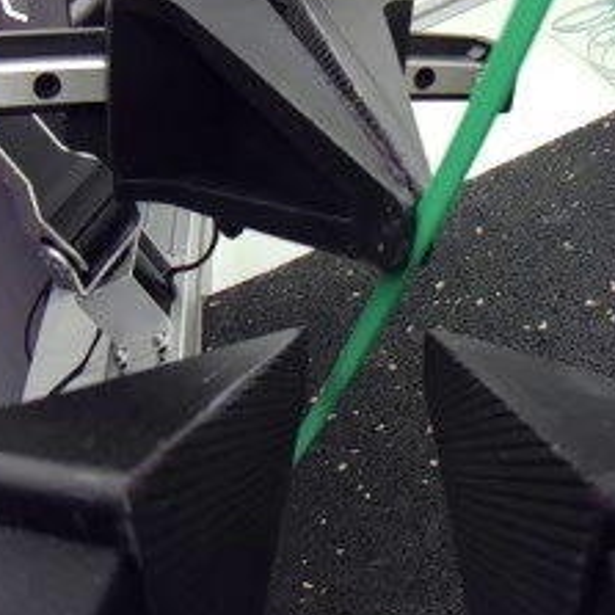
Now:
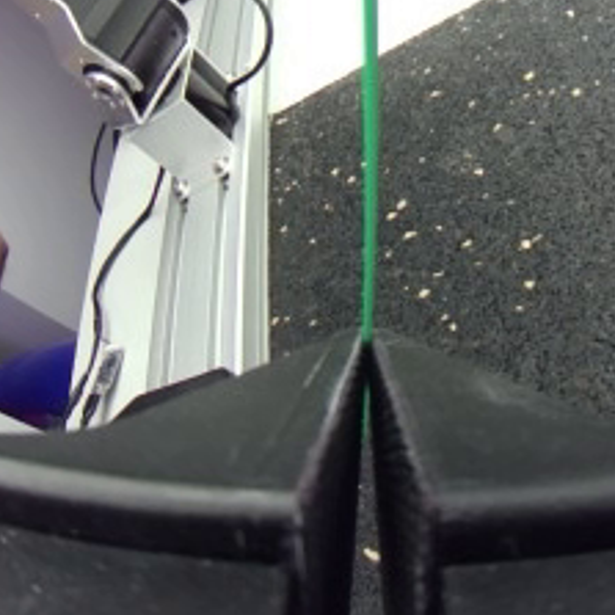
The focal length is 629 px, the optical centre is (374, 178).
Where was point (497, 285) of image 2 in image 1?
[406, 462]
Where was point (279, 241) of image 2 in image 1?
hidden
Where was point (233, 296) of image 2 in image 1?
hidden
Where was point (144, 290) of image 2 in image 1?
hidden
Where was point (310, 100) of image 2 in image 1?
[241, 287]
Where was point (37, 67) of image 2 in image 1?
out of view
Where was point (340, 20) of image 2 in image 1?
hidden
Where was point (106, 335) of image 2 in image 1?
hidden
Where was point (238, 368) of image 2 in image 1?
hidden
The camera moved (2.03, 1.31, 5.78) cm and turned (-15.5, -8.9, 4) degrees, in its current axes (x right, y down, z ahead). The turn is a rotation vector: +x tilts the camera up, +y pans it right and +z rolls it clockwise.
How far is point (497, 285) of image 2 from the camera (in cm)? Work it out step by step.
Match in image 1: (406, 462)
Lens distortion: too large to triangulate
Depth ≈ 29.2 cm
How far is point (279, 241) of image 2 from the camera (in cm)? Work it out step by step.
Match in image 1: hidden, so can't triangulate
Depth ≈ 39.7 cm
